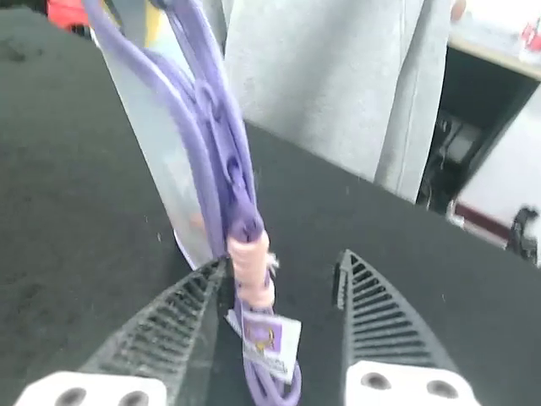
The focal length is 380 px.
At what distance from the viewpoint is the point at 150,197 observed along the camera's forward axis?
348mm

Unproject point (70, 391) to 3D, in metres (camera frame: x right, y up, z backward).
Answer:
(-0.037, -0.037, -0.073)

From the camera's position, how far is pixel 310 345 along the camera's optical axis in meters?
0.270

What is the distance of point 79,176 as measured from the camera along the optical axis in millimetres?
351

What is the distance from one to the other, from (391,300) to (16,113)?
1.427 ft

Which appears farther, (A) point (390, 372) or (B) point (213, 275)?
(B) point (213, 275)

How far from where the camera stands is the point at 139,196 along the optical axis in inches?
13.63

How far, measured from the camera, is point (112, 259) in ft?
0.956

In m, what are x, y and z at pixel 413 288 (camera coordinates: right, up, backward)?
(0.126, -0.077, -0.328)

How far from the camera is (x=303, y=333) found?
27.6 centimetres

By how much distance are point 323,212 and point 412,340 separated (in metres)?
0.293

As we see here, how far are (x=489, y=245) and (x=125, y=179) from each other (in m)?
0.363

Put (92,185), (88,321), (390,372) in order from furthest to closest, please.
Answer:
(92,185)
(88,321)
(390,372)

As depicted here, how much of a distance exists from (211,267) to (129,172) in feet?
0.899

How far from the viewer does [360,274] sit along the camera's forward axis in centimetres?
11.5

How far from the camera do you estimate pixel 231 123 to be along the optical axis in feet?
0.417

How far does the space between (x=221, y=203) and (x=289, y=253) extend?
203 mm

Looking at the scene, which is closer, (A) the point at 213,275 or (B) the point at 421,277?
(A) the point at 213,275

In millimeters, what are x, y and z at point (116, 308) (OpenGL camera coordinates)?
(-102, -75, -262)

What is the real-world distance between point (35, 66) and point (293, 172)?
0.350 m

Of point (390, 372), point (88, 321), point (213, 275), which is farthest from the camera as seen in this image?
point (88, 321)

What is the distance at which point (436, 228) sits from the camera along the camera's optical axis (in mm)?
394

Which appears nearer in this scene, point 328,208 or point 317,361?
point 317,361
